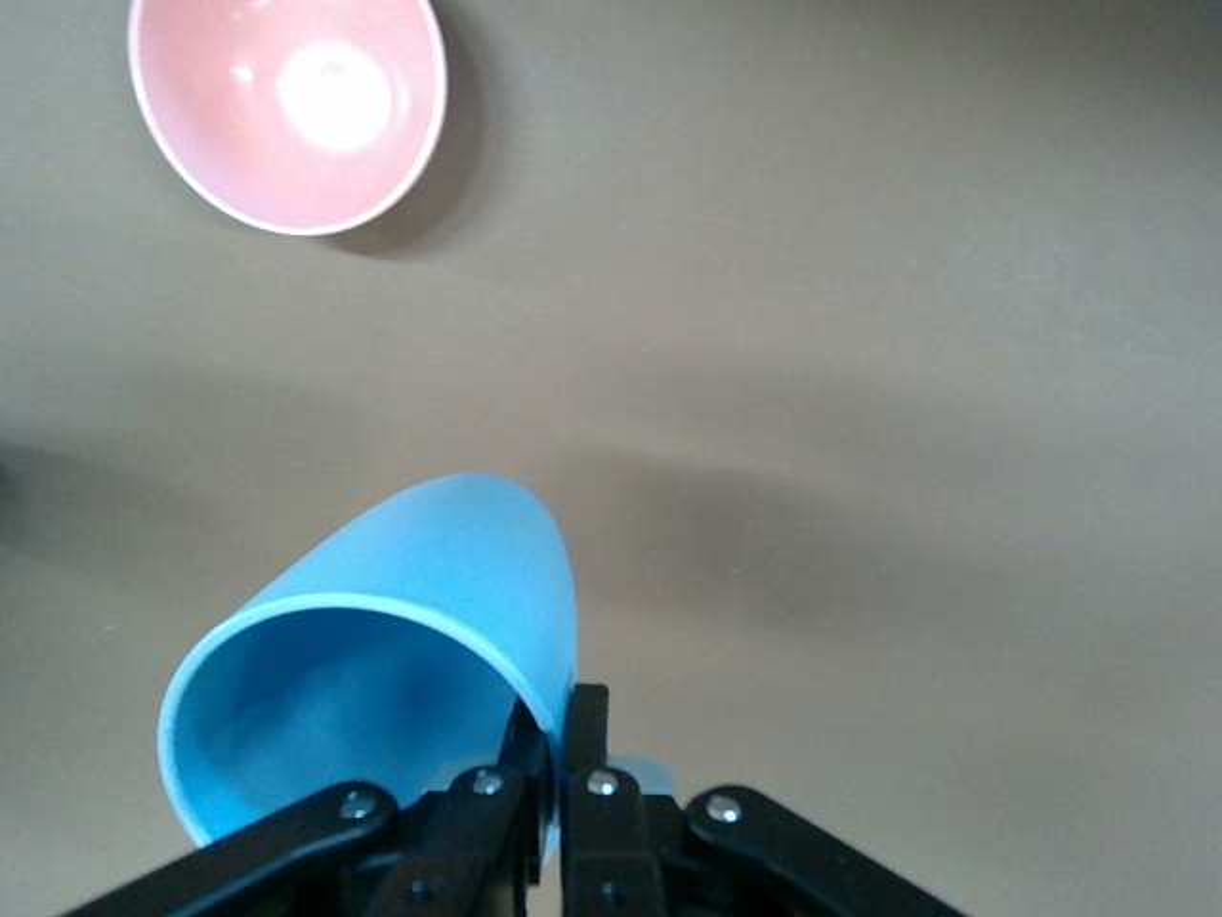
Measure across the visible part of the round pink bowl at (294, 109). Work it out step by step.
Physical size ≈ 12.9 cm
Opposite edges: (144, 117), (442, 117)
Apparent size = 442 - 144 = 298 px
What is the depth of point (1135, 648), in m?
0.458
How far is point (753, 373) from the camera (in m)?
0.407
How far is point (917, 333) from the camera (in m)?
0.401
